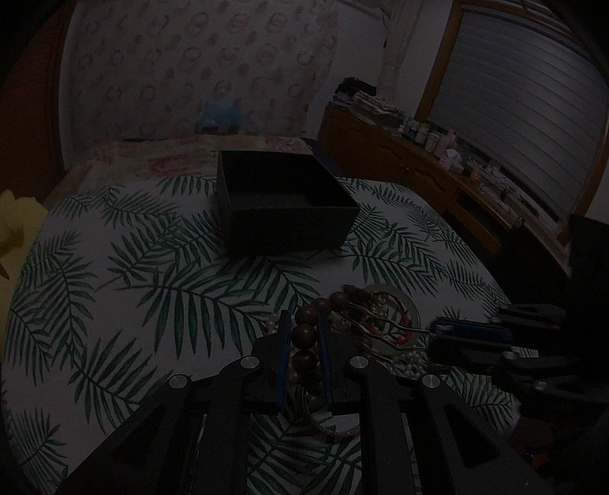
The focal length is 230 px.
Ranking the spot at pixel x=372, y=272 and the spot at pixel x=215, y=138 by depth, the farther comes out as the spot at pixel x=215, y=138.
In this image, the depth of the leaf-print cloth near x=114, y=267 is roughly 6.6 in.
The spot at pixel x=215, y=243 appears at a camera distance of 8.8 in.
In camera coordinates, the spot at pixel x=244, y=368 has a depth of 3.0 in.
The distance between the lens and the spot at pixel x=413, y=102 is 60.6 in.
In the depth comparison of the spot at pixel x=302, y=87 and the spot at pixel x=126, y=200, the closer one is the spot at pixel x=126, y=200.
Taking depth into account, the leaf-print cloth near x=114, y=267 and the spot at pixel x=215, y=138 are 49.8 in apart.
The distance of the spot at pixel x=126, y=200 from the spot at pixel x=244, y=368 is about 11.2 in.
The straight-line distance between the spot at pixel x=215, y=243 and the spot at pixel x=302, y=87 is 83.3 in.
